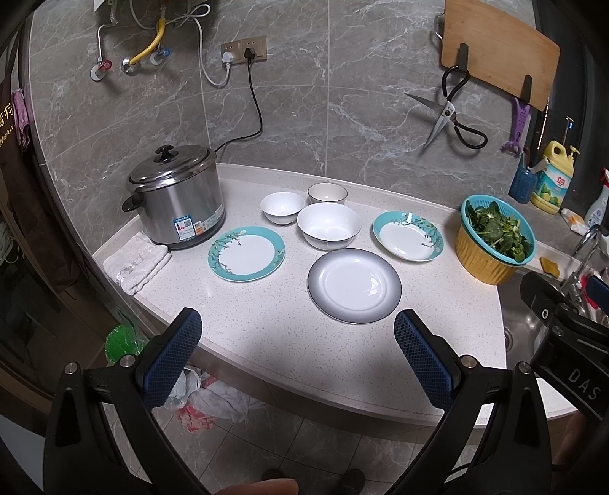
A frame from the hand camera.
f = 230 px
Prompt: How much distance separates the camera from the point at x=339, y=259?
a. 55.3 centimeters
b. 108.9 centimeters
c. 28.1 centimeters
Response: a

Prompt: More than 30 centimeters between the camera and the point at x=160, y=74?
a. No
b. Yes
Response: b

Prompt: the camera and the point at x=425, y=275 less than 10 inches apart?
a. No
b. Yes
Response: a

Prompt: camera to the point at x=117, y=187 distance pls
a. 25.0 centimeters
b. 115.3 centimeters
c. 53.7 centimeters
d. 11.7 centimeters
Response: c

